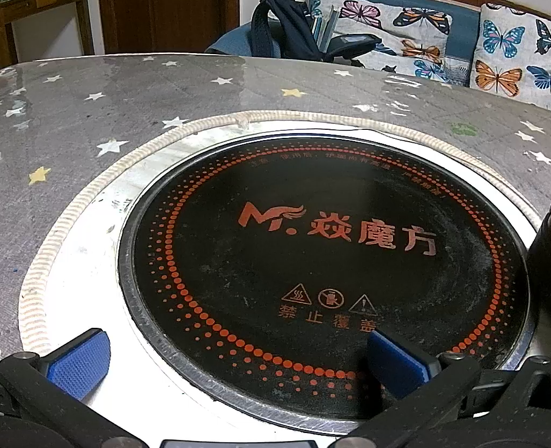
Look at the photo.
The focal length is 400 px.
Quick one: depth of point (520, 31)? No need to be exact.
1326 mm

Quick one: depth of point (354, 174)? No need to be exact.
263 mm

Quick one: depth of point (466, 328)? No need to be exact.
164 mm

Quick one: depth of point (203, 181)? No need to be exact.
250 mm

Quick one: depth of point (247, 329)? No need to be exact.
161 mm

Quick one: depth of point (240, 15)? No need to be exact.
1829 mm

